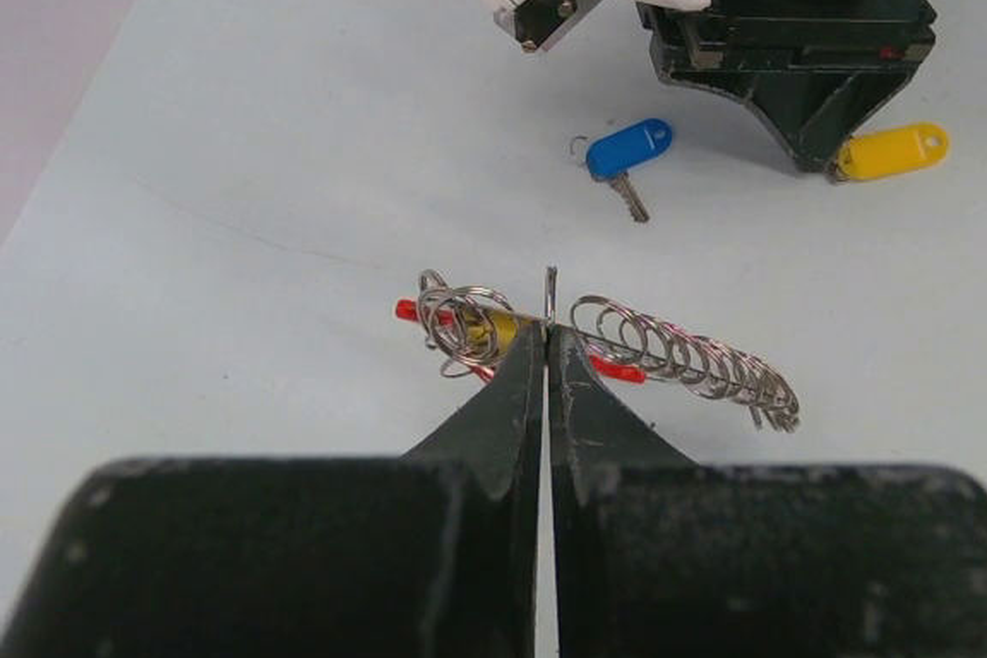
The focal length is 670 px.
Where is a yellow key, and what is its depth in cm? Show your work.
Location: (912, 148)
Opposite edges: (837, 165), (948, 140)
Apparent size = √((948 − 837)² + (165 − 140)²) = 114 px
Actual size ≈ 5.0 cm
Depth = focal length × actual size ÷ apparent size = 670 × 5.0 ÷ 114 = 29.4 cm
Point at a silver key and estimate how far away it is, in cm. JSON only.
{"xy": [619, 182], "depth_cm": 36.3}
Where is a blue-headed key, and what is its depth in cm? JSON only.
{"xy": [641, 143], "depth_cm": 36.2}
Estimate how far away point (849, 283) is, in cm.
31.2
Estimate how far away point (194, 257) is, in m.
0.459
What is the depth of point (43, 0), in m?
0.497
